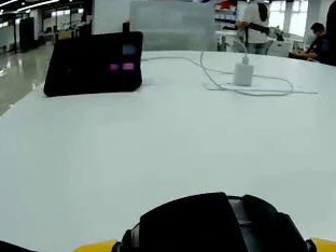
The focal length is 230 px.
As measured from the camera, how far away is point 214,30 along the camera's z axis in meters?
1.15

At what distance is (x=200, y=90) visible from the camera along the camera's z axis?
49.2 centimetres

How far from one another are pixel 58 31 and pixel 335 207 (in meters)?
6.36

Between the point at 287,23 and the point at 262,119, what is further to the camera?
the point at 287,23

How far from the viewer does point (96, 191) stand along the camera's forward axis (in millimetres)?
217

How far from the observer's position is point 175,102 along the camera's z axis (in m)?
0.43

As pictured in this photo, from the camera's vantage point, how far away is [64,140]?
309 mm

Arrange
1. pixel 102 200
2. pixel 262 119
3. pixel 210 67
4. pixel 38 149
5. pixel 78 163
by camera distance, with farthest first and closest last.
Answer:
1. pixel 210 67
2. pixel 262 119
3. pixel 38 149
4. pixel 78 163
5. pixel 102 200

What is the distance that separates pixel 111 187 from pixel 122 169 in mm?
31

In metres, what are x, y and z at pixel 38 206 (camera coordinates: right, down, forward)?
(-0.136, 0.076, 0.194)

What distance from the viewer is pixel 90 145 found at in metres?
0.29

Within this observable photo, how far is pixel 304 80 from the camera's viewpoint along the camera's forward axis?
2.136 feet

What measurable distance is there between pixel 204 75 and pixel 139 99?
25.0 centimetres

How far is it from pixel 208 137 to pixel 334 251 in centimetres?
24.5

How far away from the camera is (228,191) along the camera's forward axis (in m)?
0.21

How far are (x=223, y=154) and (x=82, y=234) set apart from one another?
182mm

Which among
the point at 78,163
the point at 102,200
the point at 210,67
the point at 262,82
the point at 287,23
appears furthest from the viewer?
the point at 287,23

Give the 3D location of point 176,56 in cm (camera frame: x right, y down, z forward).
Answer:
(2.6, -29.0, 92.9)

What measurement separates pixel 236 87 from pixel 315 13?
251.67 inches

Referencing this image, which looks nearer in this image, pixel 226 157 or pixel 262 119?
pixel 226 157

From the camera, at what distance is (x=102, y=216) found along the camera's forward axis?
0.19 metres

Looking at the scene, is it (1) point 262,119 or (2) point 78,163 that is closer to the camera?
(2) point 78,163

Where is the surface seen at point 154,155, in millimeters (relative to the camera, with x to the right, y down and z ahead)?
(-16, 35, 270)
